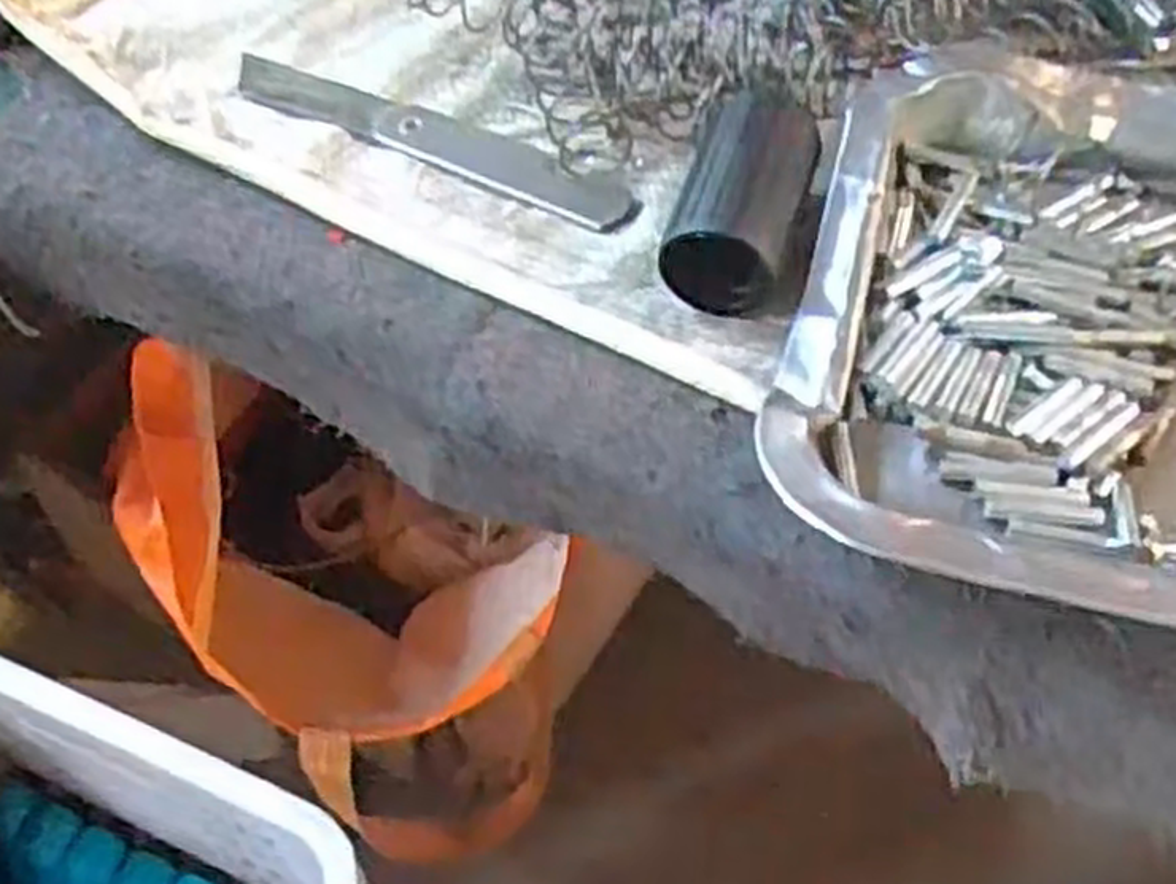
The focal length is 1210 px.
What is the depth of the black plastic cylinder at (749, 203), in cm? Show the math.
Edge pixels: (786, 96), (703, 313)
Actual size ≈ 6.7 cm
Size in pixels = √((786 − 703)² + (313 − 96)²) = 232 px
Depth = focal length × actual size ÷ size in pixels = 1210 × 6.7 ÷ 232 = 34.9 cm
